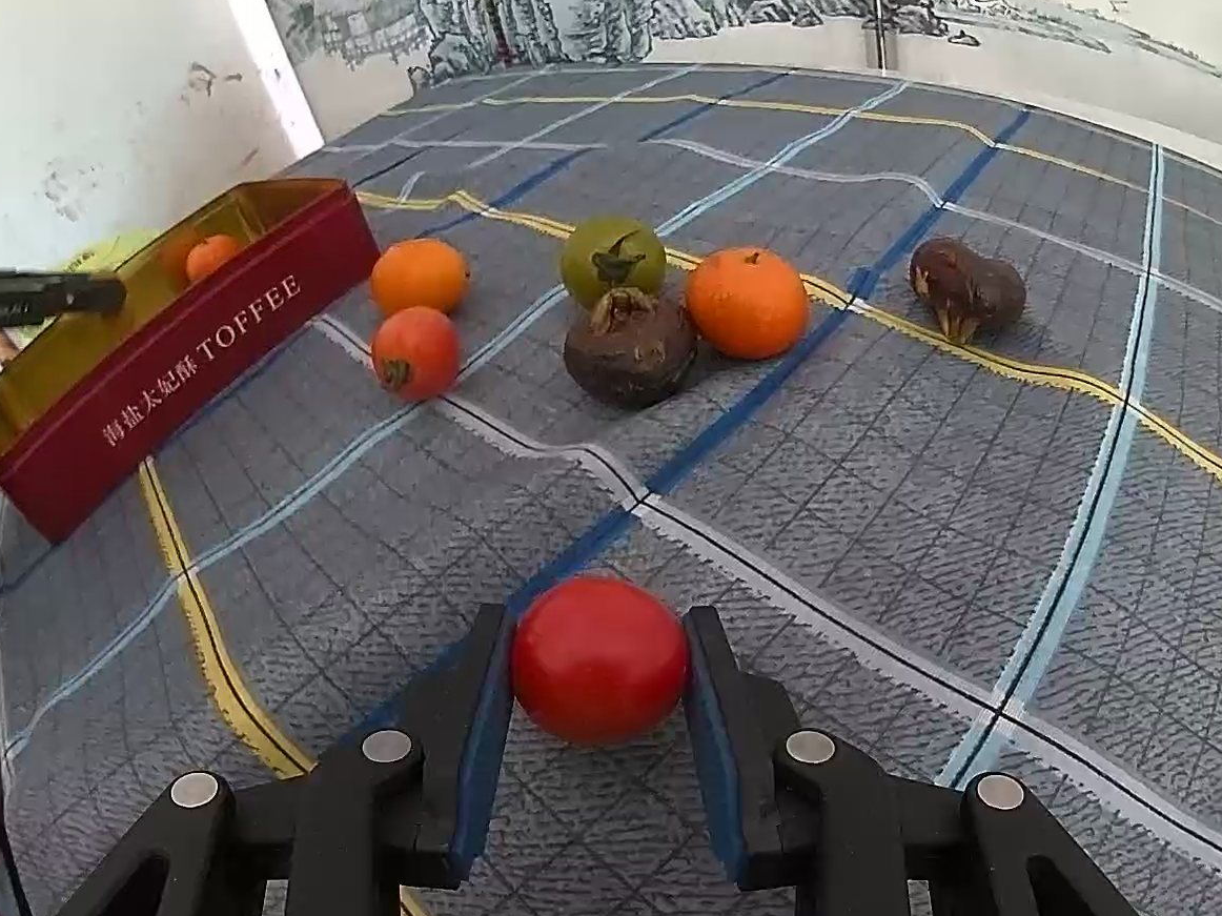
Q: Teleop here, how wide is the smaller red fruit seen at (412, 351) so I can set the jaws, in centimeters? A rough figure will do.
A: Approx. 3 cm
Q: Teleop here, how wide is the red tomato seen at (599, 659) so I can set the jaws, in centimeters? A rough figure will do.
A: Approx. 3 cm
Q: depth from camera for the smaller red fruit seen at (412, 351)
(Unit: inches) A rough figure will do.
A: Approx. 8 in
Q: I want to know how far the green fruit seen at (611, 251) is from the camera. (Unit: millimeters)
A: Approx. 214 mm
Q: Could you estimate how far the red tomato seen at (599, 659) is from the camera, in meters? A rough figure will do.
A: Approx. 0.10 m
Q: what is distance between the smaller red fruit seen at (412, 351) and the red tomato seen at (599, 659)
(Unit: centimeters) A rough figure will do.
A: Approx. 14 cm
